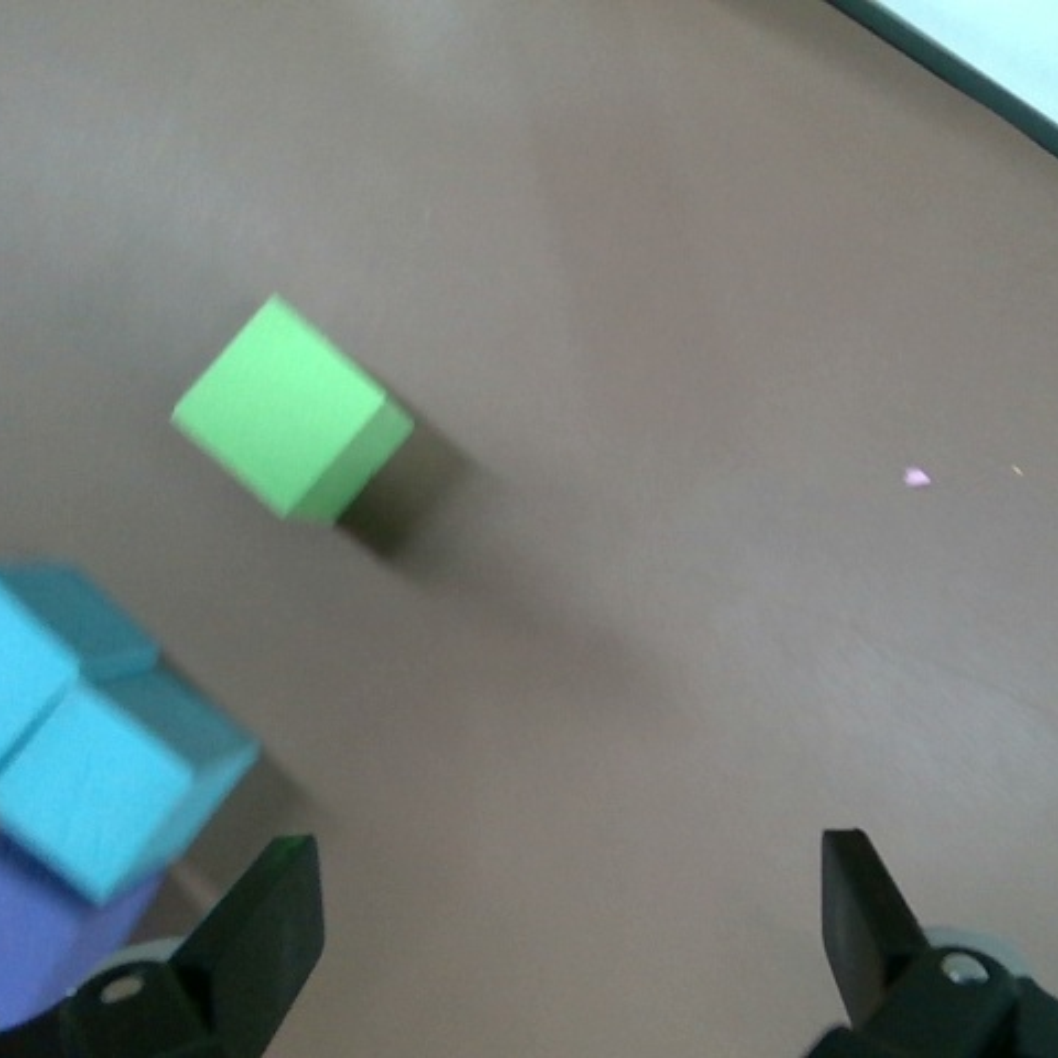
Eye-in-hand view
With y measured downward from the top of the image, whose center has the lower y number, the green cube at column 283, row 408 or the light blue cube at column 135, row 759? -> the green cube
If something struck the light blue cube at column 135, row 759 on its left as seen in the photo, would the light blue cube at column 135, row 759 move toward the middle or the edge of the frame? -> the middle
